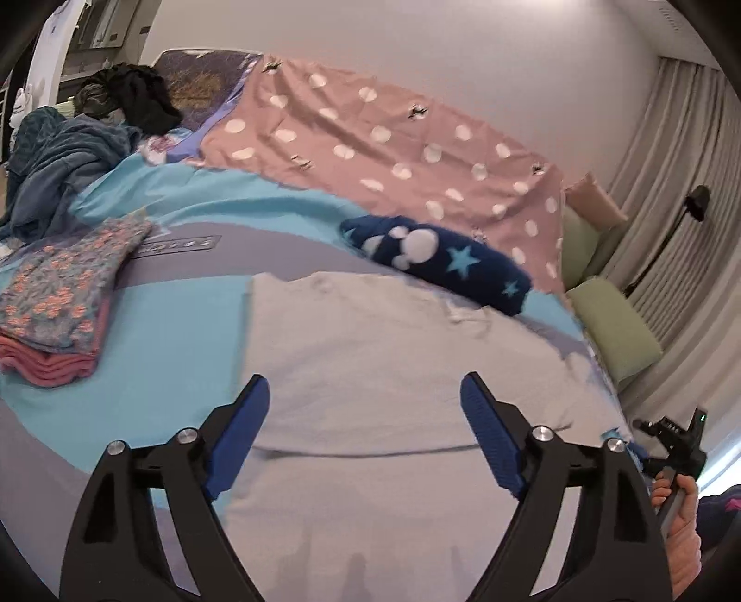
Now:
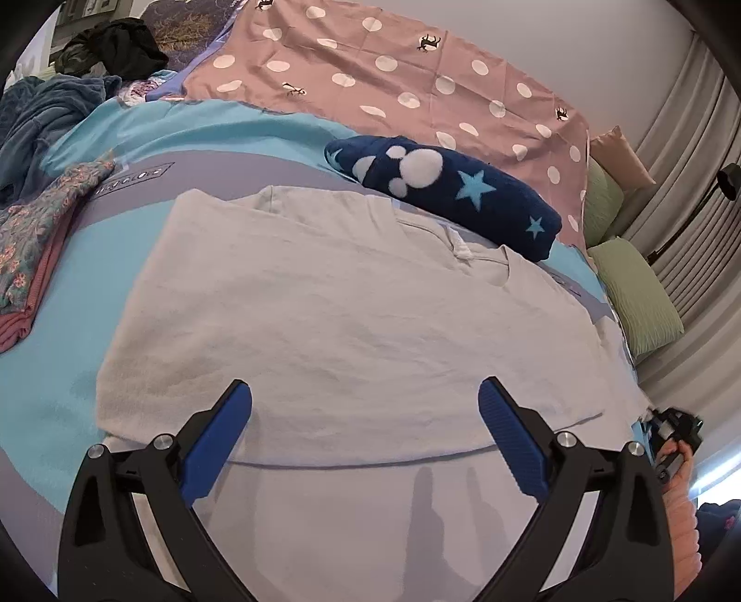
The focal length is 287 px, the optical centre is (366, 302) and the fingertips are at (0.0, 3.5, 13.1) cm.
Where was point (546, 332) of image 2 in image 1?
[519, 370]
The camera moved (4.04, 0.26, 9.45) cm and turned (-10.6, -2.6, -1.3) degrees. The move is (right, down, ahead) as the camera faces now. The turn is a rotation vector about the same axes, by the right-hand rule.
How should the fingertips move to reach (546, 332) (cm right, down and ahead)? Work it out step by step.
Match in image 1: (519, 370)
Lens distortion: too large to triangulate
Depth ≈ 24.4 cm
Right of the camera ≈ 17.9 cm
Down from the camera ≈ 3.0 cm
Offset = (right, down, depth) − fingertips = (17.9, 3.0, 24.4) − (0.0, 3.5, 13.1) = (17.9, -0.5, 11.3) cm
Between the fingers? no
